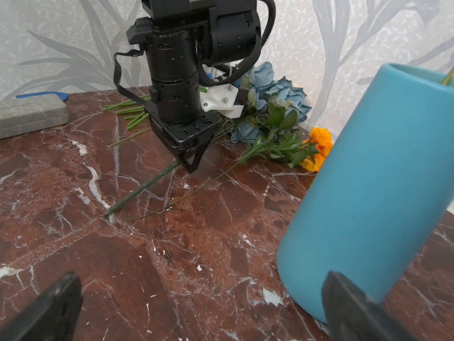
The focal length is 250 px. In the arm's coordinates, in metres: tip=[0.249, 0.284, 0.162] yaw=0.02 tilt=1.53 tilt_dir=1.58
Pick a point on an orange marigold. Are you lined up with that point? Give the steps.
Orange marigold: pixel (320, 147)
Spot straight below the gripper: below the picture
Offset right in the picture ≈ 0.239 m
Offset up in the picture ≈ 0.324 m
Picture right, in the arm's axes = (cos(yaw), sin(yaw)) = (cos(0.02), sin(0.02)) = (1.000, 0.020)
Picture up, in the arm's axes = (-sin(yaw), cos(yaw)) = (-0.020, 1.000)
Move = offset right × picture right + offset up × picture up = 0.239 × (1.000, 0.020) + 0.324 × (-0.020, 1.000) = (0.233, 0.329) m
Goal = tip + move = (0.249, 0.284) + (0.233, 0.329) = (0.482, 0.613) m
Distance to move = √(0.233² + 0.329²) = 0.403 m
Lined up (within 0.02 m)? 0.403 ≥ 0.02, so no
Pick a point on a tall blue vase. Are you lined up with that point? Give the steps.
Tall blue vase: pixel (392, 186)
Spot straight below the gripper: below the picture
Offset right in the picture ≈ 0.136 m
Offset up in the picture ≈ 0.076 m
Picture right, in the arm's axes = (cos(yaw), sin(yaw)) = (cos(0.02), sin(0.02)) = (1.000, 0.020)
Picture up, in the arm's axes = (-sin(yaw), cos(yaw)) = (-0.020, 1.000)
Move = offset right × picture right + offset up × picture up = 0.136 × (1.000, 0.020) + 0.076 × (-0.020, 1.000) = (0.134, 0.079) m
Goal = tip + move = (0.249, 0.284) + (0.134, 0.079) = (0.383, 0.363) m
Distance to move = √(0.134² + 0.079²) = 0.156 m
Lined up (within 0.02 m)? 0.156 ≥ 0.02, so no
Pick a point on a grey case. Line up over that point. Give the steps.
Grey case: pixel (7, 121)
Spot straight below the gripper: below the picture
Offset right in the picture ≈ -0.289 m
Offset up in the picture ≈ 0.311 m
Picture right, in the arm's axes = (cos(yaw), sin(yaw)) = (cos(0.02), sin(0.02)) = (1.000, 0.020)
Picture up, in the arm's axes = (-sin(yaw), cos(yaw)) = (-0.020, 1.000)
Move = offset right × picture right + offset up × picture up = -0.289 × (1.000, 0.020) + 0.311 × (-0.020, 1.000) = (-0.295, 0.305) m
Goal = tip + move = (0.249, 0.284) + (-0.295, 0.305) = (-0.046, 0.589) m
Distance to move = √((-0.295)² + 0.305²) = 0.424 m
Lined up already (within 0.02 m)? 0.424 ≥ 0.02, so no
